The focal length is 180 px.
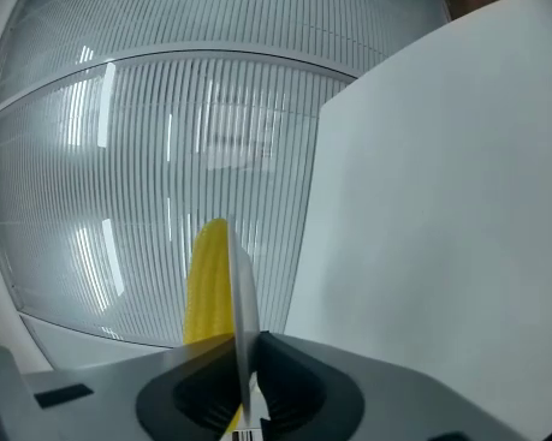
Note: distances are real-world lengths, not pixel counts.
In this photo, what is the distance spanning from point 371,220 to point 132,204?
24.56 inches

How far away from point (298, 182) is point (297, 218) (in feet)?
0.366

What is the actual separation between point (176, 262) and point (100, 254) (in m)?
0.300

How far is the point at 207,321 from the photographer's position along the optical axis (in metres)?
0.097

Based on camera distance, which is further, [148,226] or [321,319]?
[148,226]

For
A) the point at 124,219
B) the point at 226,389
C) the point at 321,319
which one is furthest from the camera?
the point at 124,219

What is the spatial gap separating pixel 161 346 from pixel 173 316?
0.196m

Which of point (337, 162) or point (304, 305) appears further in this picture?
point (304, 305)

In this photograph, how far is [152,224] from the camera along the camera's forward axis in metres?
0.490

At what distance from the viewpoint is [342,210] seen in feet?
1.275

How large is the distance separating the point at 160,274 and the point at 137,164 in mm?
371

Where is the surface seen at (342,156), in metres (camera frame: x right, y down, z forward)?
(0.150, -0.145, 0.402)

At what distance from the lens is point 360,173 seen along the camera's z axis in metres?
0.337

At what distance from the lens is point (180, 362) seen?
53 mm

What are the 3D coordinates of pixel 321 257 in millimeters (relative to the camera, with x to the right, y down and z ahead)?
(118, 93, 456)

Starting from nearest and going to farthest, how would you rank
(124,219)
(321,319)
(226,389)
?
(226,389)
(321,319)
(124,219)

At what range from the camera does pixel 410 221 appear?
221 mm

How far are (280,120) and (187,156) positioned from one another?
0.945 feet

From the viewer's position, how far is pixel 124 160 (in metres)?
0.430

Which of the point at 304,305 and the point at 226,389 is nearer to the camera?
the point at 226,389

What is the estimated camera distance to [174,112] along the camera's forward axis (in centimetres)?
43.9

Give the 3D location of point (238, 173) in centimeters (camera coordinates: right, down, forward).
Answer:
(-10.5, -13.7, 51.6)

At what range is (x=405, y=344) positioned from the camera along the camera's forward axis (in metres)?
0.183
